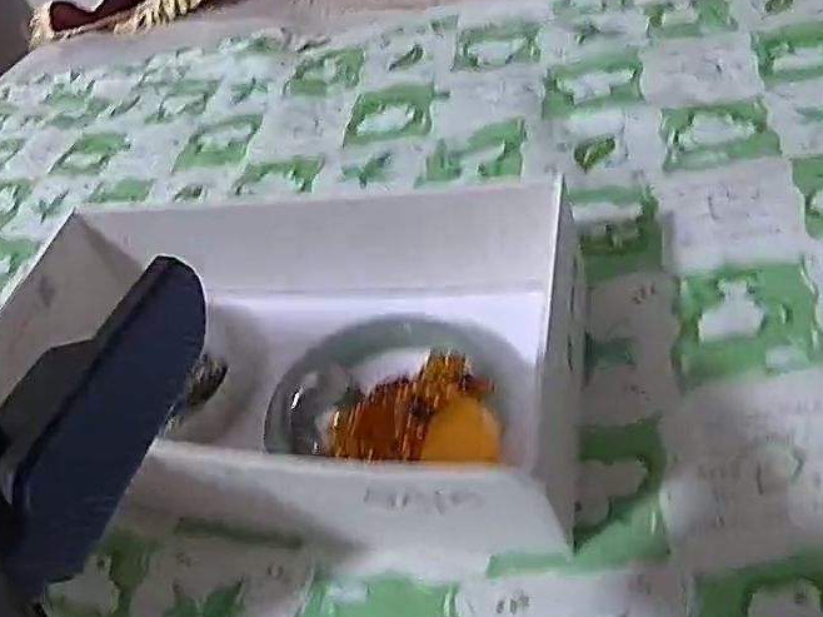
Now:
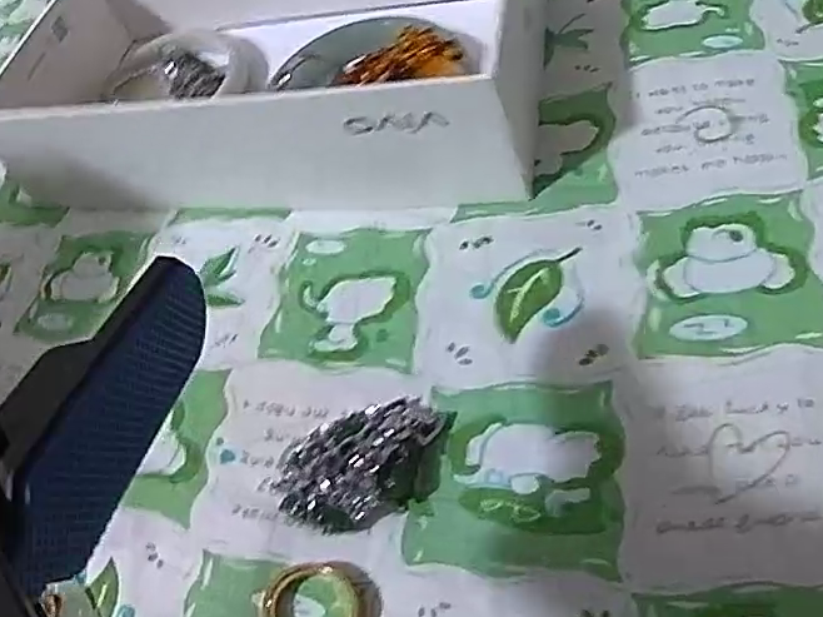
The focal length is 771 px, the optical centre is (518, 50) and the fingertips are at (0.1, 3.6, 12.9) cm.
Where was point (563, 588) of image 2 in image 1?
out of view
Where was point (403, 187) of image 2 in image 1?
[429, 535]
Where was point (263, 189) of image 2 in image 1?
[272, 520]
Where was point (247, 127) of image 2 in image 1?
[255, 484]
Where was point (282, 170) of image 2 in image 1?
[294, 515]
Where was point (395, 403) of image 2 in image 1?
out of view
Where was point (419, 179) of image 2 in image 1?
[449, 537]
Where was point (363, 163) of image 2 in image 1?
[386, 521]
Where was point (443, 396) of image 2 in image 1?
out of view
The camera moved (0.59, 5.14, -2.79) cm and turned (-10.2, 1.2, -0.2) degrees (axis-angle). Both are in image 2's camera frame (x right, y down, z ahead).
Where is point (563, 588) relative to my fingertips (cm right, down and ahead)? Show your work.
In image 1: out of view, so can't triangulate
Estimated depth: about 12.1 cm
Right of the camera: about 0.9 cm
Down from the camera: about 10.3 cm
Offset = (right, down, depth) - fingertips = (0.9, 10.3, 12.1) - (0.1, 3.6, 12.9) = (0.8, 6.7, -0.8) cm
Between the fingers? no
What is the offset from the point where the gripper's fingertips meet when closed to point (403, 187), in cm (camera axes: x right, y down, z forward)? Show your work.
In image 1: (429, 535)
Lens distortion: too large to triangulate
Estimated depth: about 20.3 cm
Right of the camera = (x - centre x) * depth / focal length = (403 - 518) * 20.3 / 771 = -3.0 cm
Down from the camera = (y - centre y) * depth / focal length = (187 - 50) * 20.3 / 771 = 3.6 cm
Offset = (right, down, depth) - fingertips = (-3.0, 3.6, 20.3) - (0.1, 3.6, 12.9) = (-3.1, 0.0, 7.4) cm
Between the fingers? no
